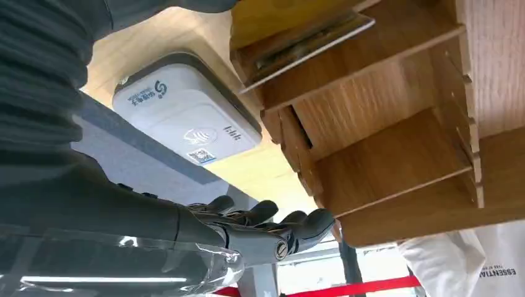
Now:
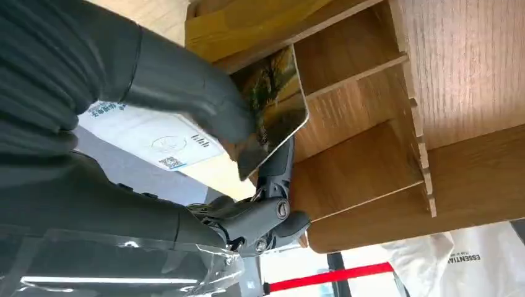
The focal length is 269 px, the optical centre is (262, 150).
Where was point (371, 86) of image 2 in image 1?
[413, 71]
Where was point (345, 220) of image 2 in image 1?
[383, 213]
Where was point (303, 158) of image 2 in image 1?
[338, 149]
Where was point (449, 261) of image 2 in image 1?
[481, 275]
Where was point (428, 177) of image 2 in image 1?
[478, 163]
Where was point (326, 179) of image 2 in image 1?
[364, 168]
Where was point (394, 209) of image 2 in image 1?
[436, 201]
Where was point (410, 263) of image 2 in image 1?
[437, 277]
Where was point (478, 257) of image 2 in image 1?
[514, 272]
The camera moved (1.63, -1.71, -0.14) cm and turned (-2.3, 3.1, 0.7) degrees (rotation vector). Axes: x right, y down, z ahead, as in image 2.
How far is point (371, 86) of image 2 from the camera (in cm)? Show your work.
In image 1: (413, 71)
Lens distortion: small
With the camera's turn undone = (413, 71) rotated by (2.3, -3.1, -0.7) degrees = (395, 60)
Parallax in y = 60 - 86 = -26 px
Pixels from centre = 60 - 150 = -90 px
Depth = (focal length * move down - pixels from centre * move ahead) / parallax = (269 * (-1.71) - (-90) * (-0.14)) / (-26) = (-459.99 - 12.6) / (-26) = -472.59 / (-26) = 18.2 cm
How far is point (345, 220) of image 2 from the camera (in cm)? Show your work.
In image 1: (383, 213)
Lens distortion: small
With the camera's turn undone = (383, 213) rotated by (2.3, -3.1, -0.7) degrees = (366, 199)
Parallax in x = 366 - 345 = 21 px
Pixels from centre = 366 - 262 = 104 px
Depth = (focal length * move right - pixels from centre * move ahead) / parallax = (269 * 1.63 - 104 * (-0.14)) / 21 = (438.47 - (-14.56)) / 21 = 453.03 / 21 = 21.6 cm
